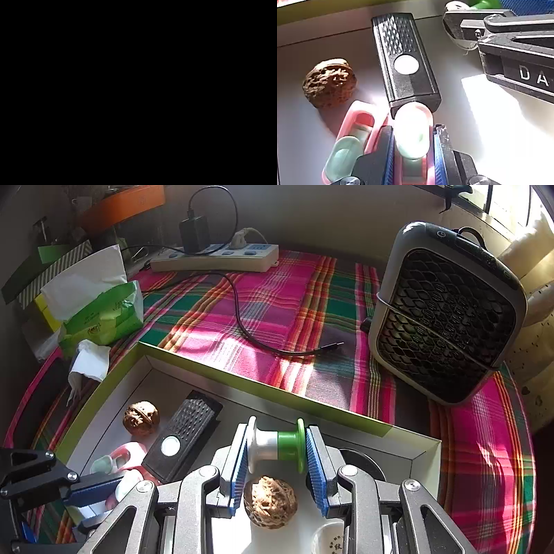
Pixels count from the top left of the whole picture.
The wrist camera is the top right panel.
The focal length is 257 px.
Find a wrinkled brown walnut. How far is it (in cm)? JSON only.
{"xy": [330, 83], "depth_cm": 12.5}
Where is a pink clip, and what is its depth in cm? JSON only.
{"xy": [351, 143], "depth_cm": 10.8}
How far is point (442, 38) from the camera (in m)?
0.179
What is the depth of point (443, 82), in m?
0.157
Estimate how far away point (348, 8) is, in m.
0.161
